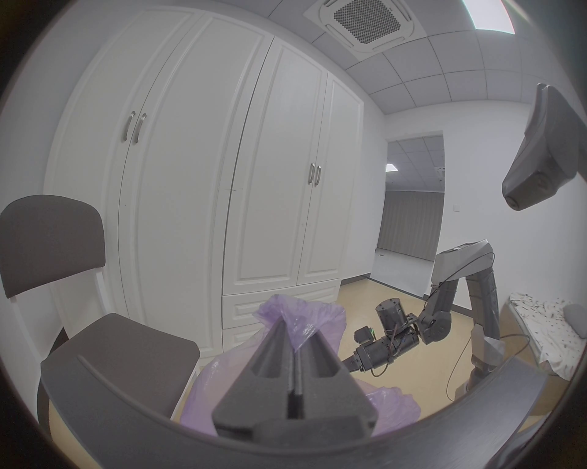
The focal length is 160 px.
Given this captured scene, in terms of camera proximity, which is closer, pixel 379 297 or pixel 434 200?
pixel 379 297

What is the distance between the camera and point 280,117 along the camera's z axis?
2.034ft

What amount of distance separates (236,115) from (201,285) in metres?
0.69

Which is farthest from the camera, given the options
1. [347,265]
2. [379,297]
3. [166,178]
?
[347,265]

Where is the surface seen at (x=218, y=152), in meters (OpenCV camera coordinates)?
(-0.278, -0.306, 0.514)

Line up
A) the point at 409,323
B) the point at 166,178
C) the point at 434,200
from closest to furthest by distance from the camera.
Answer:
the point at 409,323 → the point at 166,178 → the point at 434,200

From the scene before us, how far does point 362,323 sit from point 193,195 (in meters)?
1.53

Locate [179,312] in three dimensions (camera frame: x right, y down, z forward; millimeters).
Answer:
(-464, 316, 519)

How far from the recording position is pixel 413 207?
443.0 centimetres

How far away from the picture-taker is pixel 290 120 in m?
0.65

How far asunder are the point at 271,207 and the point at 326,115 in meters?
0.64

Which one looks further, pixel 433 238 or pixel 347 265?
pixel 433 238

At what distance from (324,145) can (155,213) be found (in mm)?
849

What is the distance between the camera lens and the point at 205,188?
20.37 inches

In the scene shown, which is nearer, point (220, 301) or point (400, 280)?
point (220, 301)

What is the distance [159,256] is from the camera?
1.501 ft

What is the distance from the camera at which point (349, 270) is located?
7.052ft

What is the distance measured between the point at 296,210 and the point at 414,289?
252.3cm

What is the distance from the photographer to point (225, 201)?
1.863ft

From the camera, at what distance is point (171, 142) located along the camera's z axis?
41.1 centimetres

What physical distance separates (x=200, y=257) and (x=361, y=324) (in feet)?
4.45

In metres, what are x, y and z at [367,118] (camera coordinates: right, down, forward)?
(1.105, -1.725, 1.877)

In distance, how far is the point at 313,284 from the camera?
36.47 inches
